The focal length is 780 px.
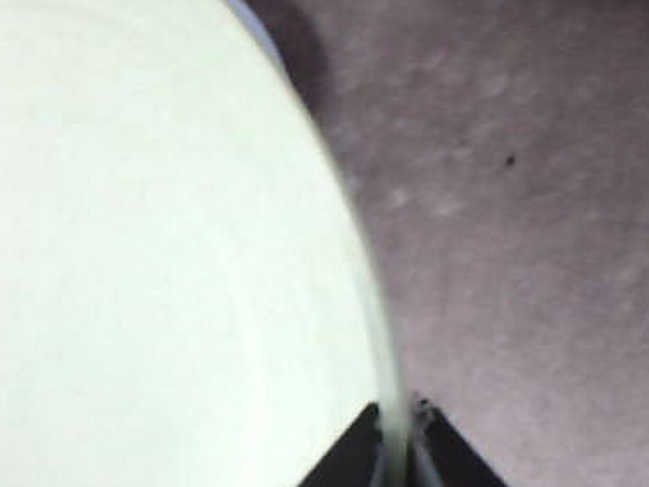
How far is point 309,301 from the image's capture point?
161mm

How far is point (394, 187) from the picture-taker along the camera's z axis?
1.187ft

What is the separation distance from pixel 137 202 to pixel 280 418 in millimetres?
57

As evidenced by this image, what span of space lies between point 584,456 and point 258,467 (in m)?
0.195

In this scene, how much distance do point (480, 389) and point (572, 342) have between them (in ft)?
0.151

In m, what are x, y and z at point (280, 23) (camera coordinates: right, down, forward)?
(-0.021, -0.108, 0.393)

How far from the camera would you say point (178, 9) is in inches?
6.00

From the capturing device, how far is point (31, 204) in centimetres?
18.9

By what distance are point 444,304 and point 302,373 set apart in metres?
0.194

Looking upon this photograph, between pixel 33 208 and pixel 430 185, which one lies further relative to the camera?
pixel 430 185

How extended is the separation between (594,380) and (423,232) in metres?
0.100

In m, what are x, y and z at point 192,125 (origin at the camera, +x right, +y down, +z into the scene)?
(-0.027, -0.024, 0.164)

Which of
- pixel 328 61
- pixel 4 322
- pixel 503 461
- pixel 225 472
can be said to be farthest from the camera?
pixel 328 61

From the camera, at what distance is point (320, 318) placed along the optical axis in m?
0.159

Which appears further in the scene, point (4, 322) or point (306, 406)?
point (4, 322)

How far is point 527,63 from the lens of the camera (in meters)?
0.335

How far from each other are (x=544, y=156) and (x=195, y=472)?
214 mm

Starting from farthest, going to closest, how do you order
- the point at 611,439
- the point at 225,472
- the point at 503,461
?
the point at 503,461, the point at 611,439, the point at 225,472

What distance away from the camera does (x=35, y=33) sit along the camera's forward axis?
0.173 metres

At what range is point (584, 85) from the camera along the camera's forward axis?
324mm

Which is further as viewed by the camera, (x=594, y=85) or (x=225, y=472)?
(x=594, y=85)

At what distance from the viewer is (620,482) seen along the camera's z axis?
31.0 cm

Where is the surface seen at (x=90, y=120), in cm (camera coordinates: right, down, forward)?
(-5.0, -2.6, 17.5)
